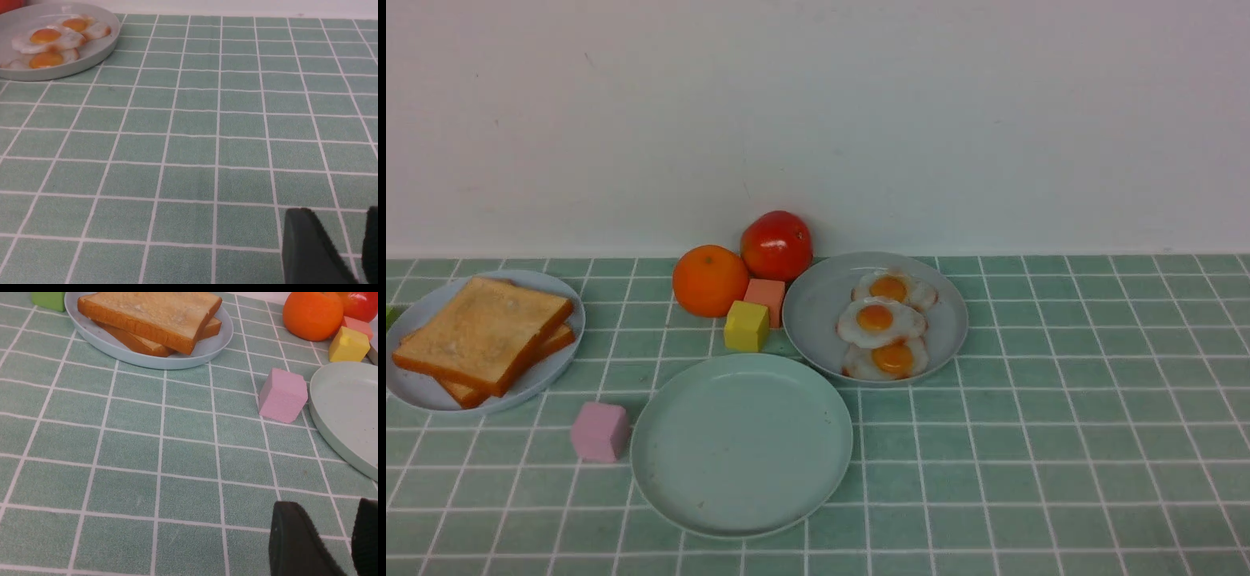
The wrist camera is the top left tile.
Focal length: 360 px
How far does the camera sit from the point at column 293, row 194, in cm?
28.9 centimeters

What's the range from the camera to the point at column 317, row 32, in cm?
49.4 centimeters

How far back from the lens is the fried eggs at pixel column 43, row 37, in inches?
17.9 inches

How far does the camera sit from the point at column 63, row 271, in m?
0.246 meters

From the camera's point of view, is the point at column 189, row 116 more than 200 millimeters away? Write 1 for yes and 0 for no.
1

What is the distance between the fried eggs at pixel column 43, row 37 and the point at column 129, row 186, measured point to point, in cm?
26.4 centimeters

